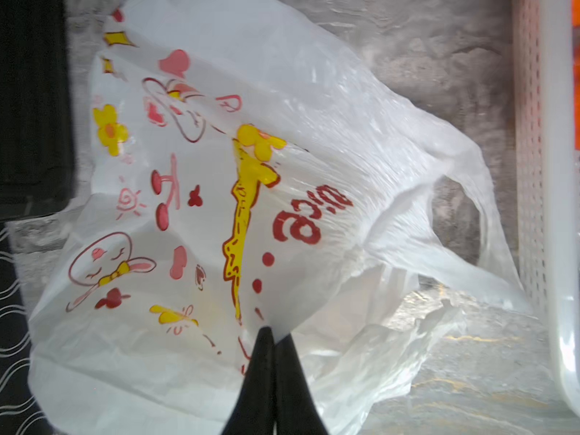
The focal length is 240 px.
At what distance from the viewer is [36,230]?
318 mm

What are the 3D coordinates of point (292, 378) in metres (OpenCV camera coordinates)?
(0.000, 0.042, 0.071)

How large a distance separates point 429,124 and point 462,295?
0.160 m

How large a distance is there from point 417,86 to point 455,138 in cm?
6.1

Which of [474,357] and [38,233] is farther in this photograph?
[38,233]

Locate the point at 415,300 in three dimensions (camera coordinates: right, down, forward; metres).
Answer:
(0.121, 0.075, 0.248)

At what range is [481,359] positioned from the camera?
0.846 ft

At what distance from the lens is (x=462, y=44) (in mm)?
234

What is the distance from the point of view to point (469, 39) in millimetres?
233

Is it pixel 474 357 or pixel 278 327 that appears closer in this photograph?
pixel 278 327

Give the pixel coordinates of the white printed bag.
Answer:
[197, 210]

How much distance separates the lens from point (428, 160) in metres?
0.231

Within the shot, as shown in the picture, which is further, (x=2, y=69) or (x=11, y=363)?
(x=11, y=363)

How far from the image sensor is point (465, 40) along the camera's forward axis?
233mm

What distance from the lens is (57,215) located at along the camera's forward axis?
31.1 centimetres

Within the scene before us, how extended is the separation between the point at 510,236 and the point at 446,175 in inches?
3.20

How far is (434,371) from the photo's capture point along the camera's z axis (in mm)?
265

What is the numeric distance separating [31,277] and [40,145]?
19.6 cm
